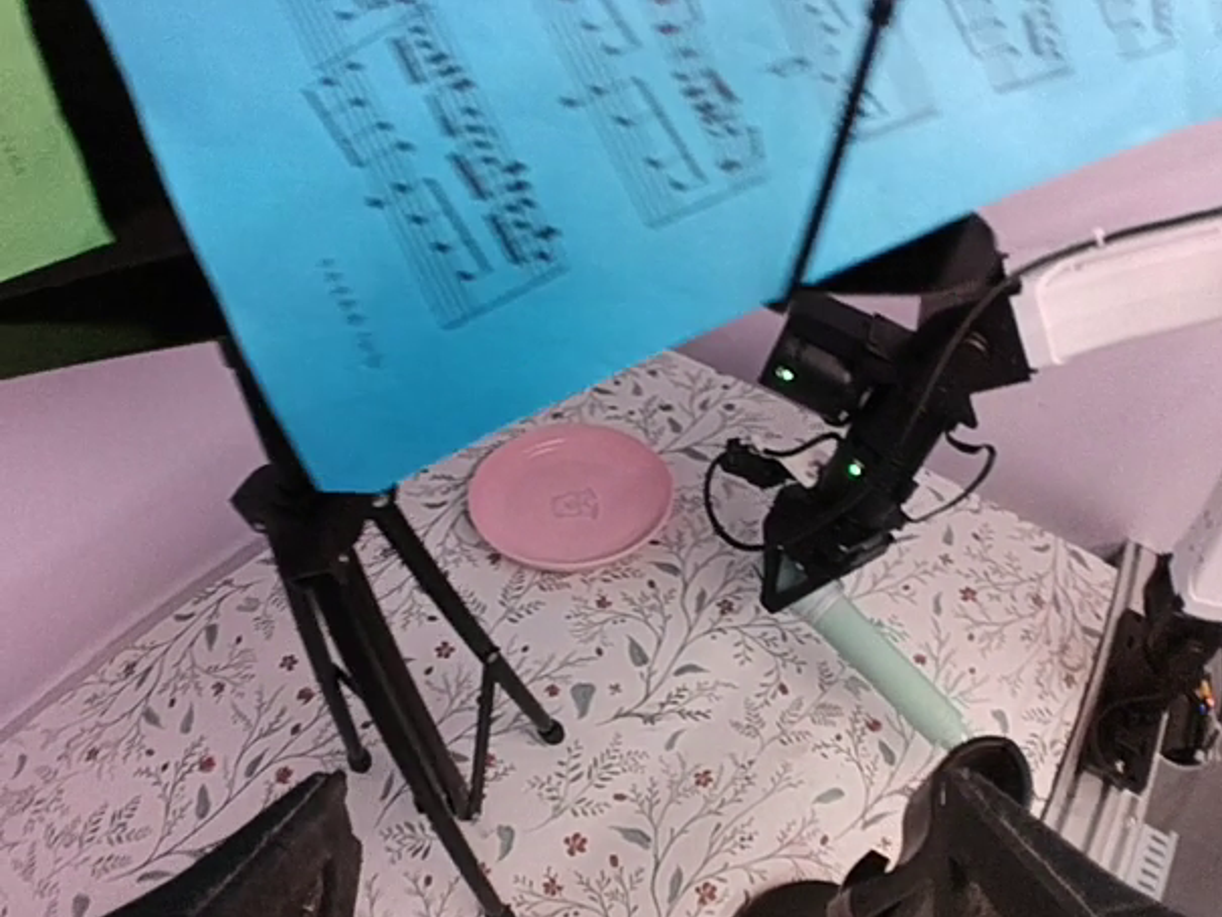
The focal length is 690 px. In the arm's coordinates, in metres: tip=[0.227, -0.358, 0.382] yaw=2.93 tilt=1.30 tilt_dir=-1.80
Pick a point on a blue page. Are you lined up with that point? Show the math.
Blue page: at (606, 158)
Where the gripper would land if lowered straight down: below the picture
Offset right in the picture ~ -0.010 m
Offset up in the picture ~ 0.084 m
Picture right, in the arm's axes = (cos(yaw), sin(yaw)) = (cos(2.93), sin(2.93)) = (-0.978, 0.210)
Picture up, in the arm's axes = (-sin(yaw), cos(yaw)) = (-0.210, -0.978)
Move = offset right * picture right + offset up * picture up = -0.010 * (-0.978, 0.210) + 0.084 * (-0.210, -0.978) = (-0.008, -0.084) m
Target = tip + move = (0.227, -0.358) + (-0.008, -0.084) = (0.219, -0.442) m
Distance to move = sqrt((-0.008)**2 + (-0.084)**2) = 0.084 m
Lined up (within 0.02 m)? 0.084 >= 0.02, so no
